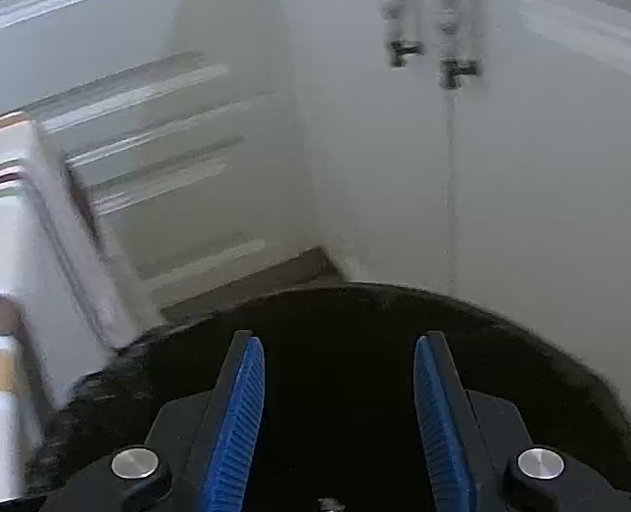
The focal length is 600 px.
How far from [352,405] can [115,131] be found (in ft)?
1.991

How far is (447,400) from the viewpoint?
0.317 feet

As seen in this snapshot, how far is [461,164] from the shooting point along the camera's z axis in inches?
20.87

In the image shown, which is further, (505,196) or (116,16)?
(116,16)

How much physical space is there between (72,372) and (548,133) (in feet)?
1.144

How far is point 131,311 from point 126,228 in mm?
391

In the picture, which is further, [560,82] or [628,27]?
[560,82]

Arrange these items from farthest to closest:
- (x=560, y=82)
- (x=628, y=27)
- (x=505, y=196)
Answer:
(x=505, y=196), (x=560, y=82), (x=628, y=27)

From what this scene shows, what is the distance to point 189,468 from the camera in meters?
0.082

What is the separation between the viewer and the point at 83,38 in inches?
28.03

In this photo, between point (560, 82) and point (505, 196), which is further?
point (505, 196)

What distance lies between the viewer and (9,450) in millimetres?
183

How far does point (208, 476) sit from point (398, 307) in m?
0.245

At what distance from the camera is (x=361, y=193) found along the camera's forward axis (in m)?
0.786

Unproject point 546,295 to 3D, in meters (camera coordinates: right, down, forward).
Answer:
(0.193, 0.035, 0.484)

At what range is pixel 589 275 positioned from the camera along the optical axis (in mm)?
420

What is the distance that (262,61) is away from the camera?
836 millimetres

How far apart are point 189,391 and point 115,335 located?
0.161m

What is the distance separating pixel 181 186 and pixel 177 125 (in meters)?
0.101

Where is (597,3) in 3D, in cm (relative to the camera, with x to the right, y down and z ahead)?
(16.8, -14.8, 31.0)

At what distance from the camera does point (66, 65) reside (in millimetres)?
721

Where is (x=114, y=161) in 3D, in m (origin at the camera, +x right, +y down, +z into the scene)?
(-0.291, -0.133, 0.831)

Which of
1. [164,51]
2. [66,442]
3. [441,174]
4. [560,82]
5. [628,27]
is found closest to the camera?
[66,442]
